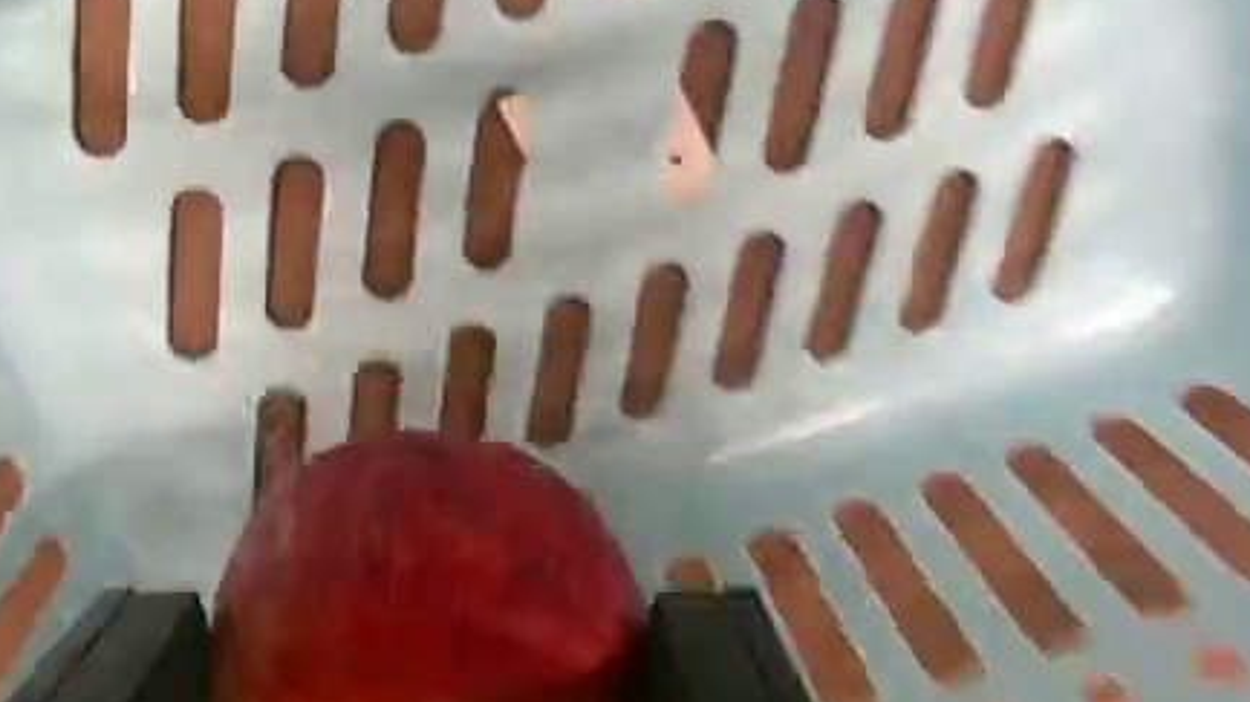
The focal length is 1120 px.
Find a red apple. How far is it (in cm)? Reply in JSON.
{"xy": [422, 677], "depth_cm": 12.1}
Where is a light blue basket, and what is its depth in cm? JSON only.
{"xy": [526, 143], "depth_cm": 23.0}
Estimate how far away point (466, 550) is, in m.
0.127
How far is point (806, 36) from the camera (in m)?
0.229
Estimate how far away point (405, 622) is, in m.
0.122
